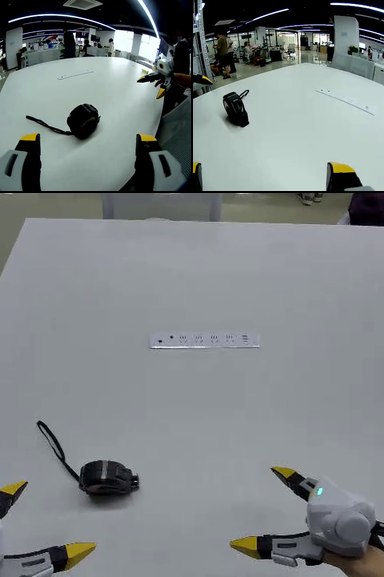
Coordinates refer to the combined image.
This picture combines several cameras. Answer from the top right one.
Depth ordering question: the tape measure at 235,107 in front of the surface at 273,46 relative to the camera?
yes

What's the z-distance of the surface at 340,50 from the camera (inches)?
182.0

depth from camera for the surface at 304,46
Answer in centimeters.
583.4

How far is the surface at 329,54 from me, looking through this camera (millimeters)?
5130

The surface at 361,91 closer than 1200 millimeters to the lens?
yes

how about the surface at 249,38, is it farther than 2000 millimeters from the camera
yes

